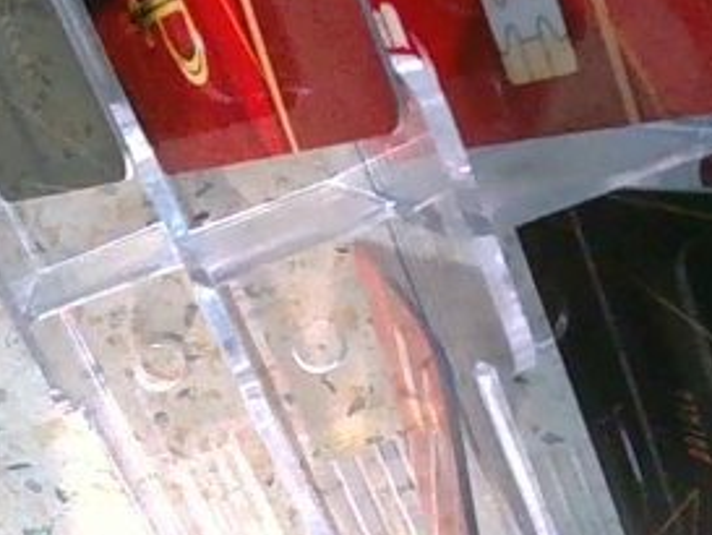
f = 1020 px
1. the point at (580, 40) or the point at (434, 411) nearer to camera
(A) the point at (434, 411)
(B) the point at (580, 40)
(B)
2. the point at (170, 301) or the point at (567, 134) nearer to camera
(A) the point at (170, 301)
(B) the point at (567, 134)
(B)
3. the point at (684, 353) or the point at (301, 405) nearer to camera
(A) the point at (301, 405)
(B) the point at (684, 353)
(B)
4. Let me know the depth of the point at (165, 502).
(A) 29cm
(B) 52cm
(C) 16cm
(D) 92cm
(C)
